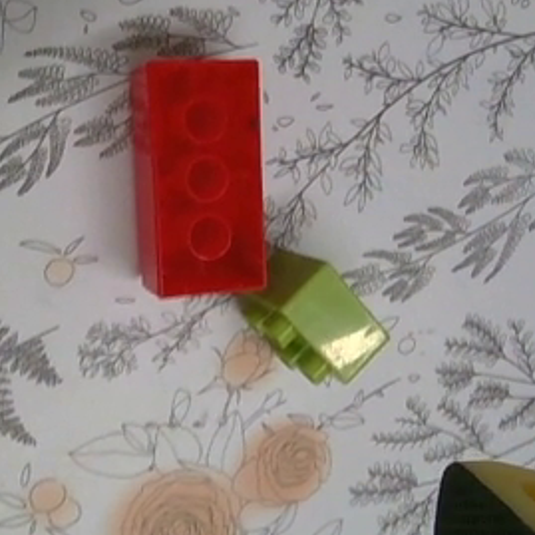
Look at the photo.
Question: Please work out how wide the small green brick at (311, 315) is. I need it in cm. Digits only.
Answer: 3.7

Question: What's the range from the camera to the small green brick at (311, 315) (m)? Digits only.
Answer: 0.213

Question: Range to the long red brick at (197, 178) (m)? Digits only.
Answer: 0.211

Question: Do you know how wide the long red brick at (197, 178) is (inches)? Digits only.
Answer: 1.4

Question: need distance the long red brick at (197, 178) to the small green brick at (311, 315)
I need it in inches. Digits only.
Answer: 1.9

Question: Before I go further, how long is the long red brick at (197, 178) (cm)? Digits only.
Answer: 6.4

